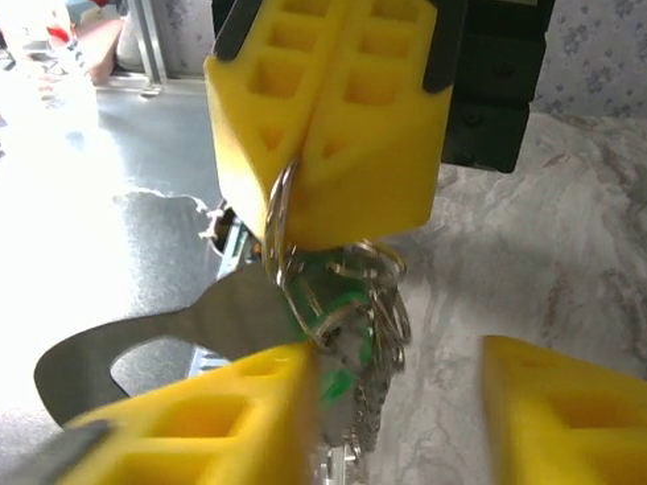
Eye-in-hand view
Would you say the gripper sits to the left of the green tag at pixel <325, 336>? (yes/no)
no
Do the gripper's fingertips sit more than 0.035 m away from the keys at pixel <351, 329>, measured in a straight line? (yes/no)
no
